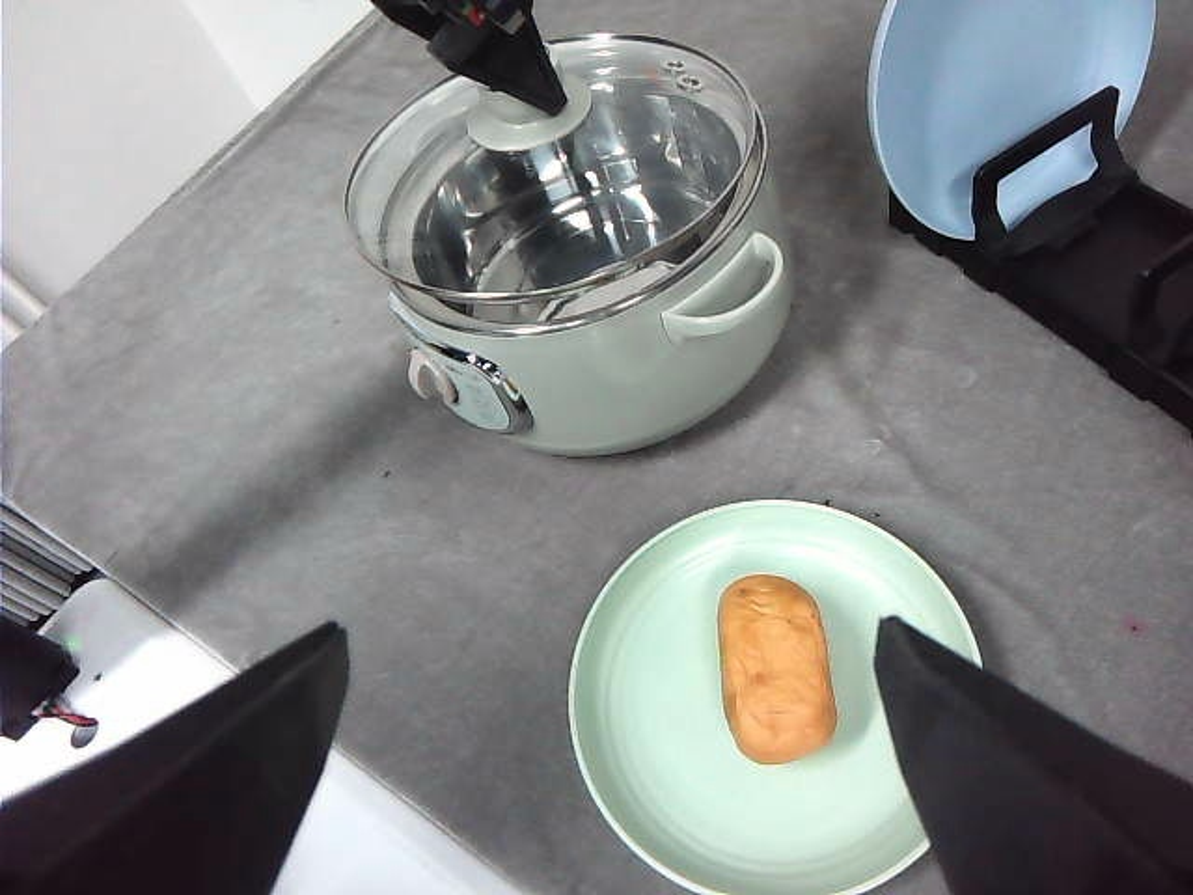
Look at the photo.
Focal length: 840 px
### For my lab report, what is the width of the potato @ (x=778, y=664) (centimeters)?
5.0cm.

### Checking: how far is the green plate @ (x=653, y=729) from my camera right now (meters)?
0.431m.

